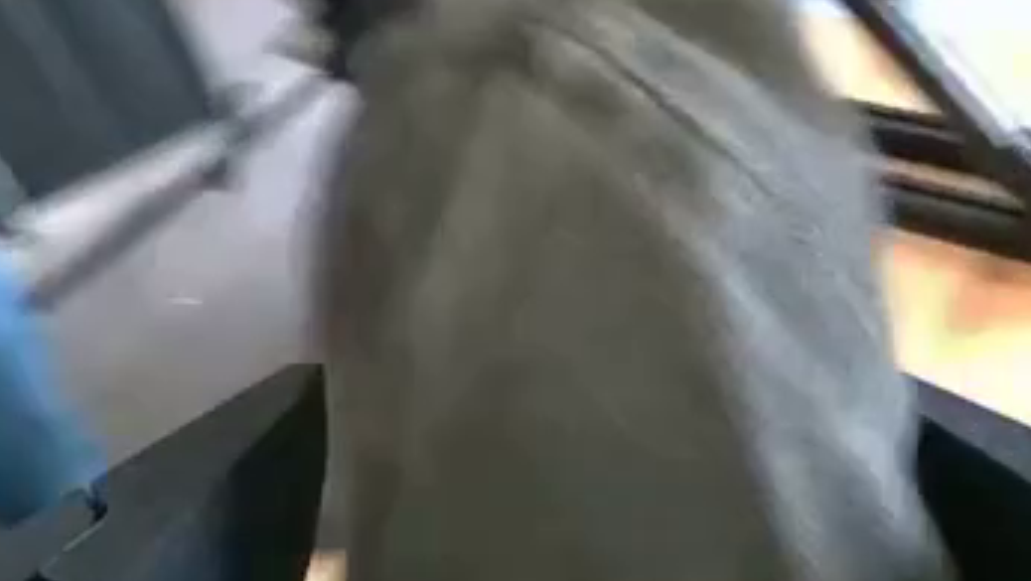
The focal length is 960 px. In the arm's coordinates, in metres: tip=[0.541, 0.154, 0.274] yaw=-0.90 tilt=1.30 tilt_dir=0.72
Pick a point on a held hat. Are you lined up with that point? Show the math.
Held hat: at (609, 263)
Spot straight below the gripper: (598, 395)
Error right in the image ~ 0.004 m
Error up in the image ~ -0.013 m (measured parallel to the ground, though from here the point appears above the landing spot)
Image right, in the arm's axes = (cos(yaw), sin(yaw)) = (cos(-0.90), sin(-0.90)) = (0.622, -0.783)
Image up, in the arm's axes = (-sin(yaw), cos(yaw)) = (0.783, 0.622)
Move = error right * image right + error up * image up = 0.004 * (0.622, -0.783) + (-0.013) * (0.783, 0.622) = (-0.008, -0.011) m
Target = tip + move = (0.541, 0.154) + (-0.008, -0.011) = (0.533, 0.143) m
Length of the move = sqrt((-0.008)**2 + (-0.011)**2) = 0.014 m
Lined up (within 0.02 m)? 0.014 < 0.02, so yes
